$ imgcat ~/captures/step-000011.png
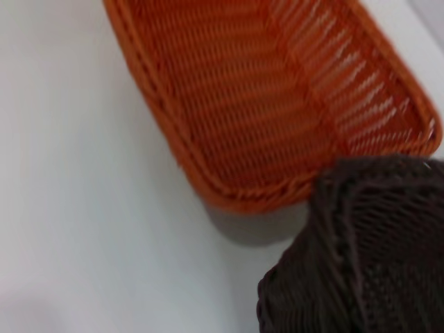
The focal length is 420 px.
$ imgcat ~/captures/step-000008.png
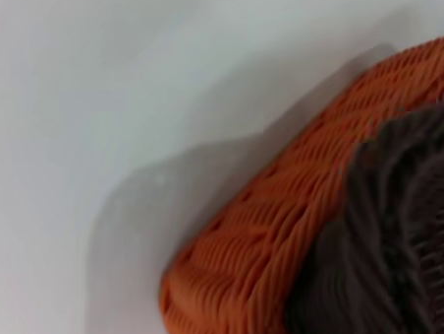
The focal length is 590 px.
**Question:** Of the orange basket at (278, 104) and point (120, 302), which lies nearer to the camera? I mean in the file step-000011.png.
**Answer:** Point (120, 302).

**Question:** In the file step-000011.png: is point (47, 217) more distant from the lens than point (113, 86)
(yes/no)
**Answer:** No.

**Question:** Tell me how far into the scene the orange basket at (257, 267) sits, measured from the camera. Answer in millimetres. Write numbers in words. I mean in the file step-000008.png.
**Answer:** Two hundred thirty-four millimetres.

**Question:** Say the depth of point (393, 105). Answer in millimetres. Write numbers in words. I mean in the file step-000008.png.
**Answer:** Two hundred ninety-three millimetres.

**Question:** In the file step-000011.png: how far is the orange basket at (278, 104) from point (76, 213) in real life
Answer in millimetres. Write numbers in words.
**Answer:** Two hundred nine millimetres.

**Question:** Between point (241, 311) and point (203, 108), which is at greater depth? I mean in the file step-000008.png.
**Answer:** Point (203, 108).

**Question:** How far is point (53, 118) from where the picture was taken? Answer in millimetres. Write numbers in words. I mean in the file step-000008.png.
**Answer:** Two hundred thirty-two millimetres.

